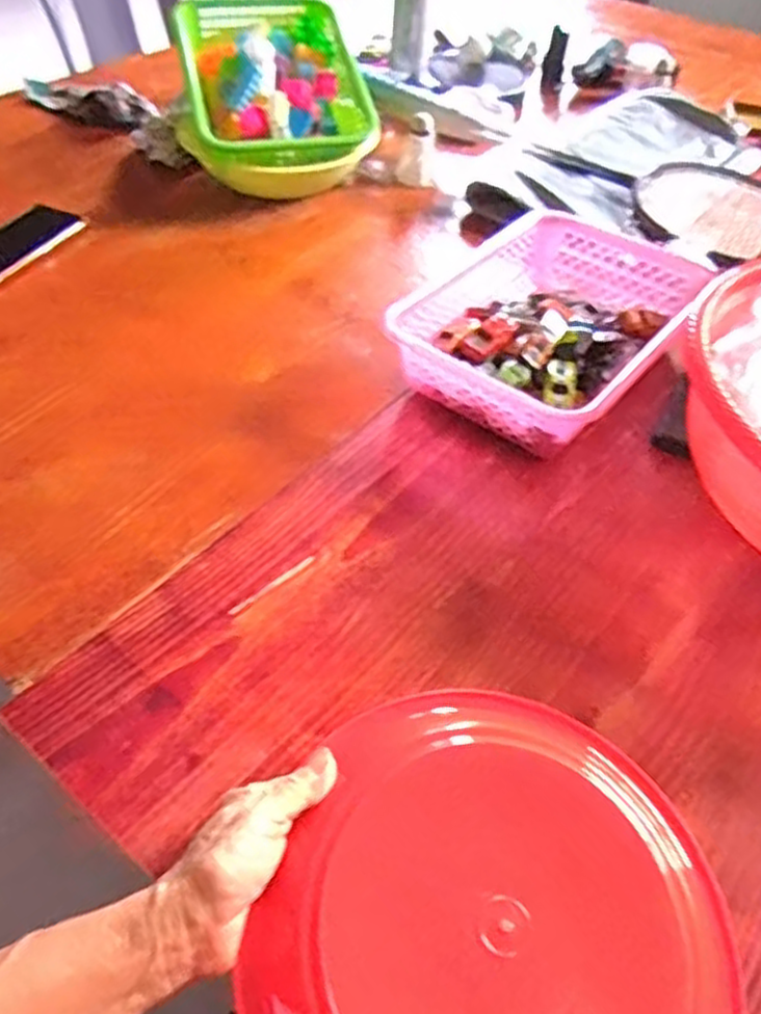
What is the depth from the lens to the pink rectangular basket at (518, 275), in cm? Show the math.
Edge pixels: (386, 329), (714, 273)
Actual size parallel to the image plane ≈ 32.7 cm
Size in pixels = √((714 - 386)² + (329 - 273)²) = 333 px
Focal length ≈ 760 px
Distance = focal length × actual size / size in pixels = 760 × 32.7 / 333 = 74.6 cm
